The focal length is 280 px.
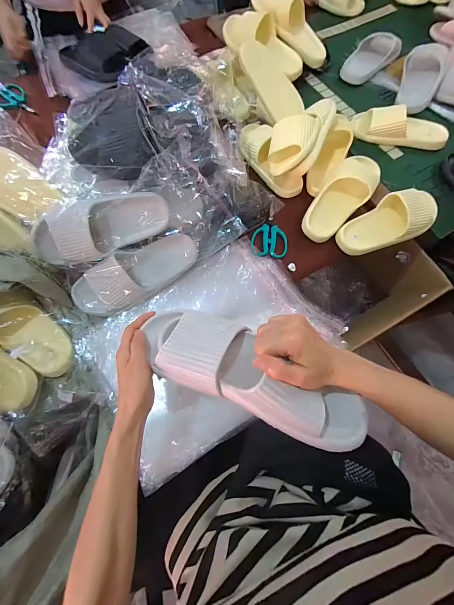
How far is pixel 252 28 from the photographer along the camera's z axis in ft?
2.41

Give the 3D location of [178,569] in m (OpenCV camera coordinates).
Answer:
(-0.065, 0.359, 0.370)

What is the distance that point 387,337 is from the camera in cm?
110.7

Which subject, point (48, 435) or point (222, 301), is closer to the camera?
point (48, 435)

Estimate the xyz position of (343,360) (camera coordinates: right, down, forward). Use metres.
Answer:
(0.139, 0.069, 0.328)

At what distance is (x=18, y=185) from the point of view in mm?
540

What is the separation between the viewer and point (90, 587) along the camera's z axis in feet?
0.91

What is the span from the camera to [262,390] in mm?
301

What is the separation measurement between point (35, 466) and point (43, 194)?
0.52m

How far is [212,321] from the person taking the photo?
0.40 m

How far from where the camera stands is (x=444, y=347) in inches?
46.36

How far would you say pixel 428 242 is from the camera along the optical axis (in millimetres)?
795

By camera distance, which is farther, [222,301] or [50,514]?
[222,301]

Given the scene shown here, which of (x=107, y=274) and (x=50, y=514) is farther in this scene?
(x=107, y=274)

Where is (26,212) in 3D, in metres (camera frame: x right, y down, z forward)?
(-0.397, -0.178, 0.544)

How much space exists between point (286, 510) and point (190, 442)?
170 millimetres

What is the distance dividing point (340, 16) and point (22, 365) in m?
1.51

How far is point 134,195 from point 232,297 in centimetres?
27.5

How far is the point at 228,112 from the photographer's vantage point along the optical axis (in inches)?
25.93

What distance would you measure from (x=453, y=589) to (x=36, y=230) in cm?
70.3

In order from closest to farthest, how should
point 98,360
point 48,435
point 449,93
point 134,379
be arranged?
point 134,379 < point 48,435 < point 98,360 < point 449,93

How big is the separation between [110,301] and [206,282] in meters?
0.20

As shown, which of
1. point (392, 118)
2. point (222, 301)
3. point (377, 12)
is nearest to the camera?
point (222, 301)
